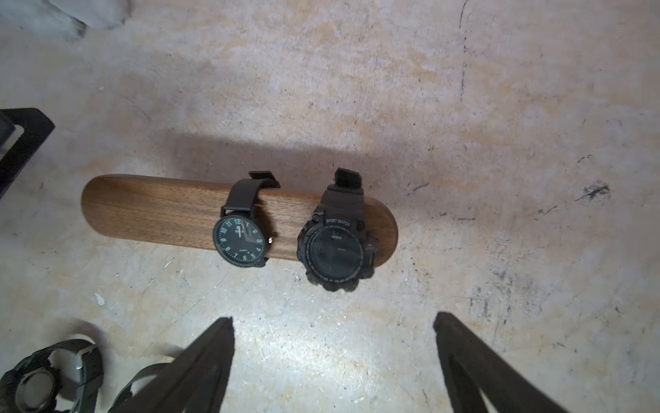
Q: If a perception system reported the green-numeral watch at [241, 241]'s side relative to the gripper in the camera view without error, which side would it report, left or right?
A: left
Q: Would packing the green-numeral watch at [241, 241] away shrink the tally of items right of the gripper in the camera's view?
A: no
